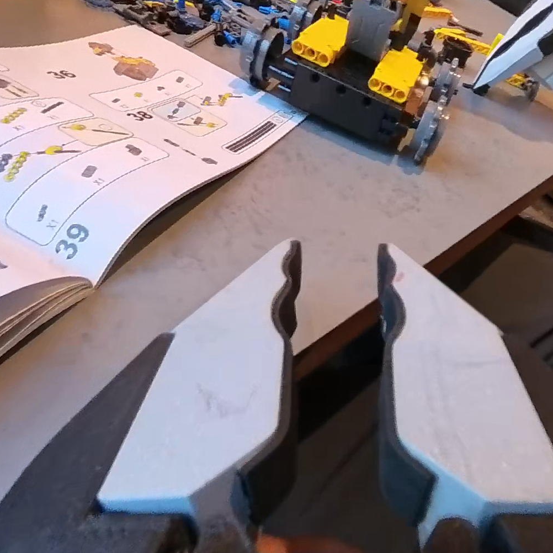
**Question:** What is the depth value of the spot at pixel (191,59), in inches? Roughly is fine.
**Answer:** 11in, roughly.

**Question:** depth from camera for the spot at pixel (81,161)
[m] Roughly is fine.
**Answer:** It's about 0.18m away.

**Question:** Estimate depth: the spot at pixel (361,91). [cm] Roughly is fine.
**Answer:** About 25cm.

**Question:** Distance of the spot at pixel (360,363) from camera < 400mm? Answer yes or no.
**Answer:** yes

